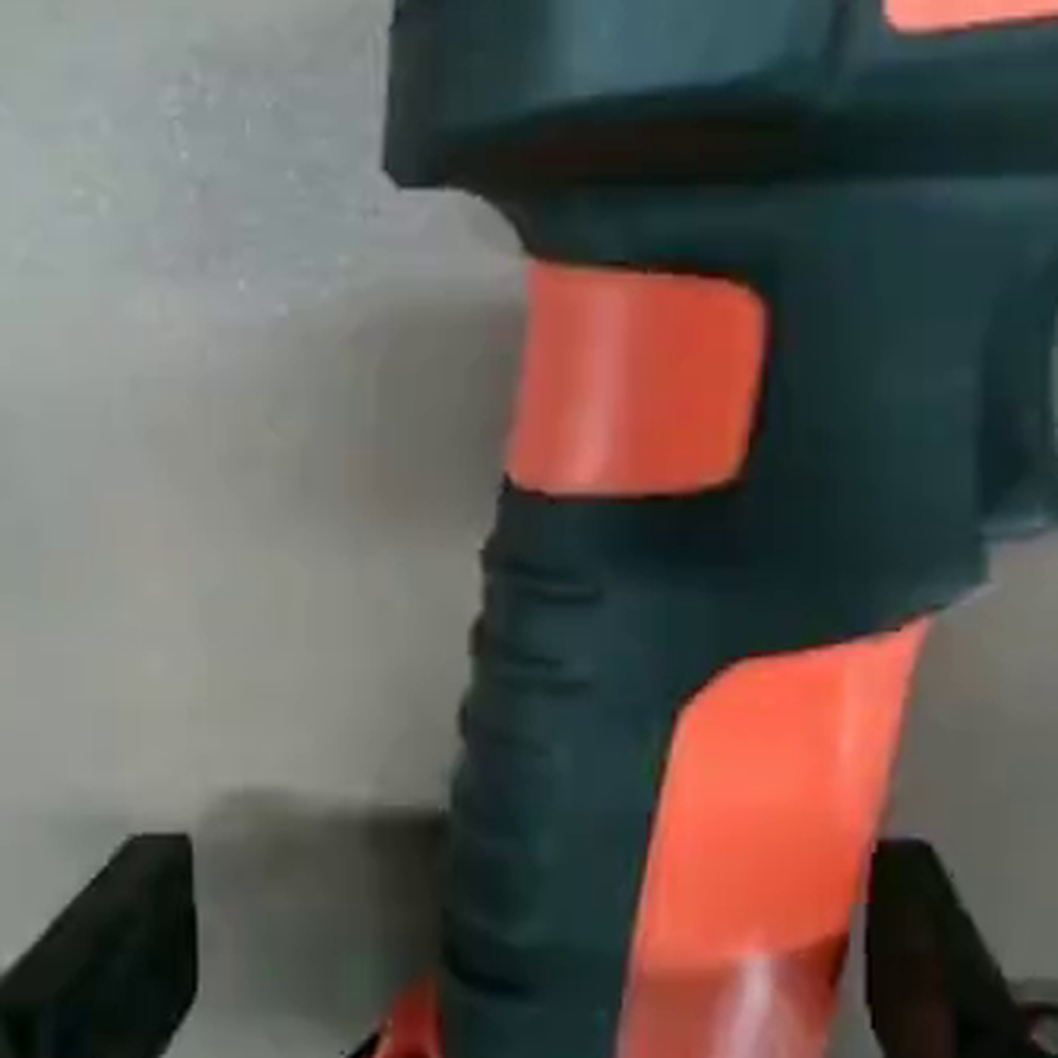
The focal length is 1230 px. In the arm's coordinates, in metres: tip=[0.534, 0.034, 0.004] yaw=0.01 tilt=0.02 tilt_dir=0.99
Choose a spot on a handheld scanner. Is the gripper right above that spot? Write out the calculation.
Handheld scanner: pixel (810, 30)
Going straight down, the gripper lands at: (537, 863)
Offset right in the picture ≈ 0.024 m
Offset up in the picture ≈ 0.089 m
Picture right, in the arm's axes = (cos(yaw), sin(yaw)) = (cos(0.01), sin(0.01)) = (1.000, 0.010)
Picture up, in the arm's axes = (-sin(yaw), cos(yaw)) = (-0.010, 1.000)
Move = offset right × picture right + offset up × picture up = 0.024 × (1.000, 0.010) + 0.089 × (-0.010, 1.000) = (0.023, 0.089) m
Goal = tip + move = (0.534, 0.034) + (0.023, 0.089) = (0.557, 0.123) m
Length of the move = √(0.023² + 0.089²) = 0.092 m
Lined up (within 0.02 m)? 0.092 ≥ 0.02, so no
